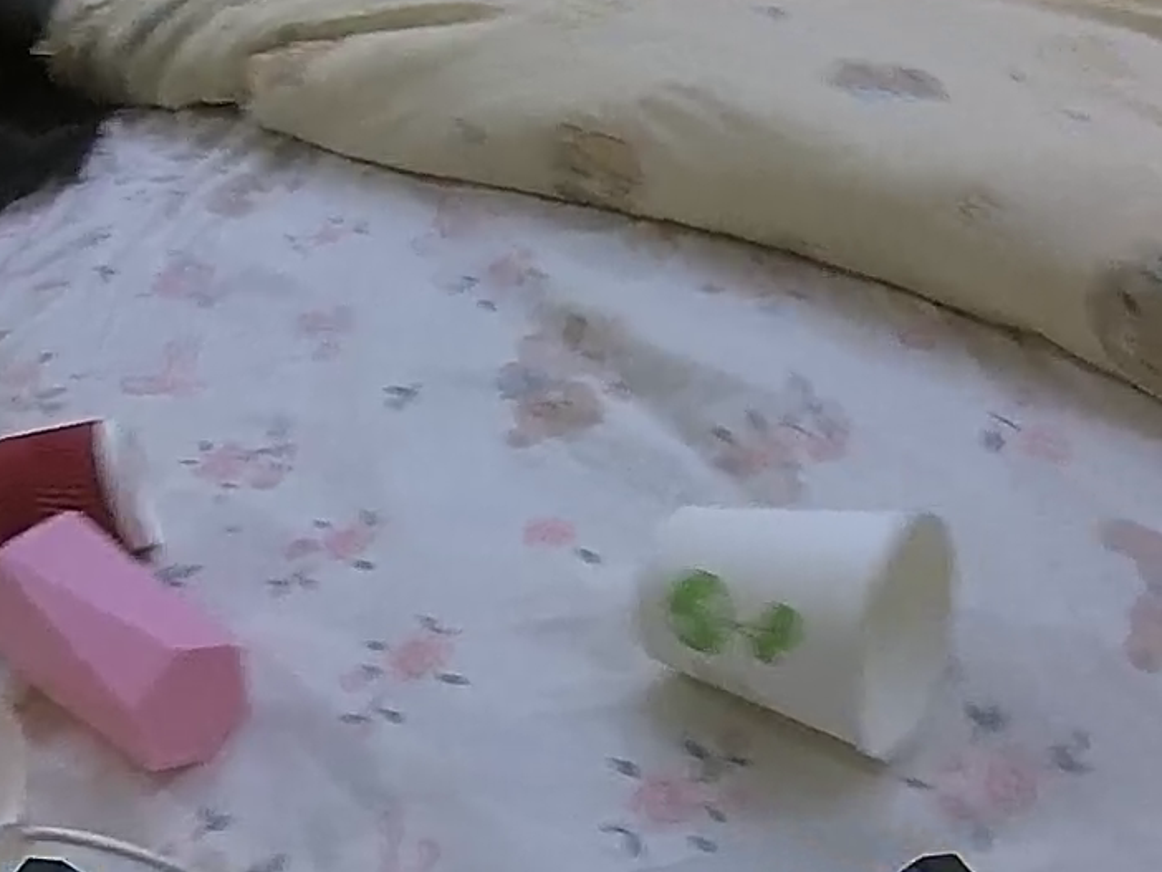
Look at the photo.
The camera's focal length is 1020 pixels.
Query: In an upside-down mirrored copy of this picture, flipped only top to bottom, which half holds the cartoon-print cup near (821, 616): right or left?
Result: right
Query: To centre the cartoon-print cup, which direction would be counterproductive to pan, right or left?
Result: left
